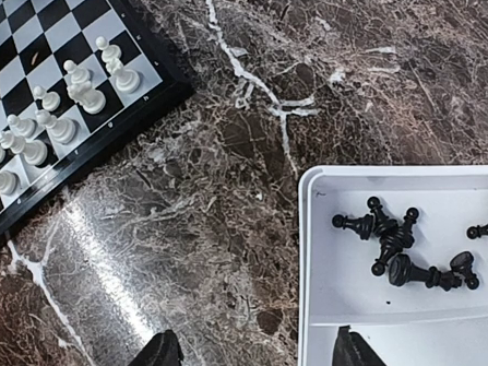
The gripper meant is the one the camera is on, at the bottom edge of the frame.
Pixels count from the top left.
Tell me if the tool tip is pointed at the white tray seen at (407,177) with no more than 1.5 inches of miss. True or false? False
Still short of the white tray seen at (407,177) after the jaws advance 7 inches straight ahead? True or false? False
